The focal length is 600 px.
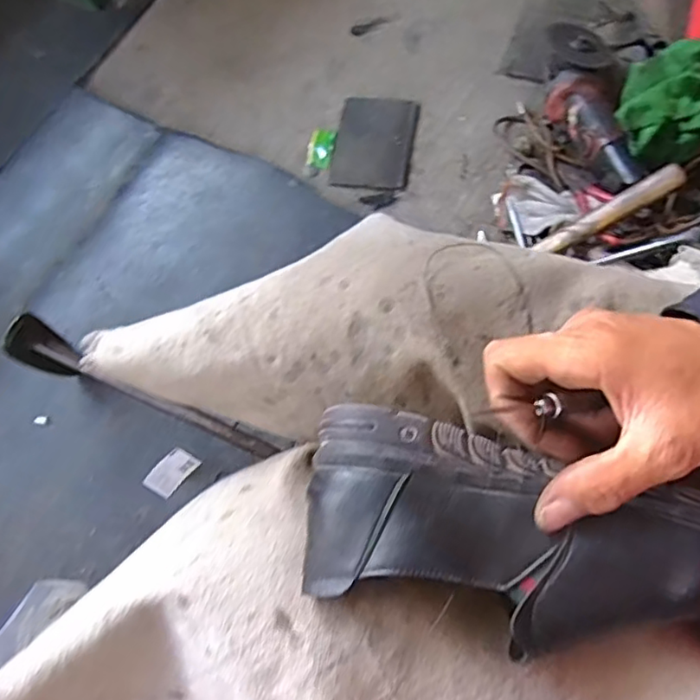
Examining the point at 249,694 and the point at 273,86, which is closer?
the point at 249,694

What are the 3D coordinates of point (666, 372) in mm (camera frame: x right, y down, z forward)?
(133, 9, 246)

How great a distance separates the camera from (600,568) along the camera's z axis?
0.251m

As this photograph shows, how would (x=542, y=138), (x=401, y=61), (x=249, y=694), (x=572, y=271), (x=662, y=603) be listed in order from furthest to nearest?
(x=401, y=61)
(x=542, y=138)
(x=572, y=271)
(x=249, y=694)
(x=662, y=603)

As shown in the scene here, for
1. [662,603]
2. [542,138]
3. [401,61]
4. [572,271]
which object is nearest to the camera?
[662,603]

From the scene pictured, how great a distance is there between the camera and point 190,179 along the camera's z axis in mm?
864

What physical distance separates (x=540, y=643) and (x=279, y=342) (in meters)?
0.203

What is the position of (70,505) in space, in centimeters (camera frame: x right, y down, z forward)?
(-33.4, 18.7, 74.4)

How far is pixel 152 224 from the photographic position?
0.856 m

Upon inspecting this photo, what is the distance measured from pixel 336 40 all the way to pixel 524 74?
28.6 centimetres

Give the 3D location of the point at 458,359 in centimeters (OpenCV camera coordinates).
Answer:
(5.8, 0.5, 31.7)

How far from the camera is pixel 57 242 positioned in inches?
33.65

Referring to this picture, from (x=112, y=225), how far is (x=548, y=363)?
0.753 meters

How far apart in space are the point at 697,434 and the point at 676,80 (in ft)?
2.120

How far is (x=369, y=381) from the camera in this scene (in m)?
0.335

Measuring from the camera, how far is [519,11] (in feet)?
2.980

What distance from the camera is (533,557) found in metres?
0.263

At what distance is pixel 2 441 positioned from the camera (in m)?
0.770

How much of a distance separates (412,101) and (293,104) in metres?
0.175

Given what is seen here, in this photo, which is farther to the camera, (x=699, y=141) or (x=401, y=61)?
(x=401, y=61)

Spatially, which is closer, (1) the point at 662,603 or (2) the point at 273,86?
(1) the point at 662,603

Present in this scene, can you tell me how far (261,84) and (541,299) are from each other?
0.722 m

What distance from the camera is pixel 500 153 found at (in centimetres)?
84.2
